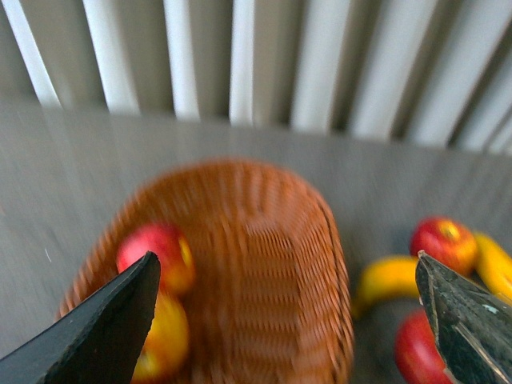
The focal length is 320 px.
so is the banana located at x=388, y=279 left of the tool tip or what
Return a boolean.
false
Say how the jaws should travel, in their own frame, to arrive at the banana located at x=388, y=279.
right: 12.1 cm, down: 15.5 cm, forward: 15.0 cm
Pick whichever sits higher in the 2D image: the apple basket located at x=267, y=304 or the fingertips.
the fingertips
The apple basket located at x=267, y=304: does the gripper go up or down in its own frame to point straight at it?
down
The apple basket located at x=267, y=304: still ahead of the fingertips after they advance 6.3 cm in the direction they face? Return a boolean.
true
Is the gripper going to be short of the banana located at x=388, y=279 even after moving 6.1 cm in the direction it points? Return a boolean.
true
